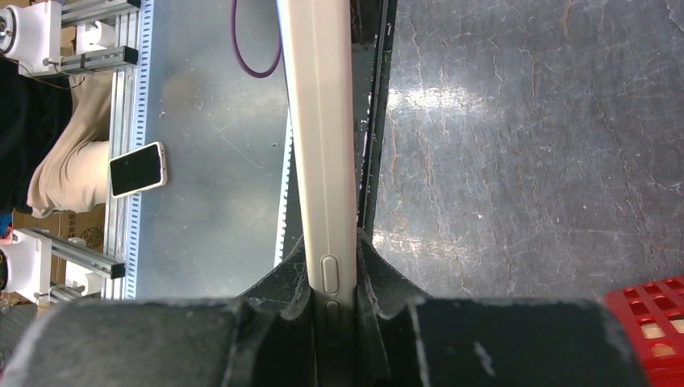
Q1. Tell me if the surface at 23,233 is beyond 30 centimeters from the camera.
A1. yep

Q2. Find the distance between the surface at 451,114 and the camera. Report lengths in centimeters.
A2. 39.5 centimeters

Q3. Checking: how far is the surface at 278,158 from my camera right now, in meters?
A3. 0.512 meters

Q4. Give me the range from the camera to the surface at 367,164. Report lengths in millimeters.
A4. 447 millimeters

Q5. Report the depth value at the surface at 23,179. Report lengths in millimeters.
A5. 844 millimeters

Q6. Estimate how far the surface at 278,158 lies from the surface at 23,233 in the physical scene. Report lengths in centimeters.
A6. 74.9 centimeters

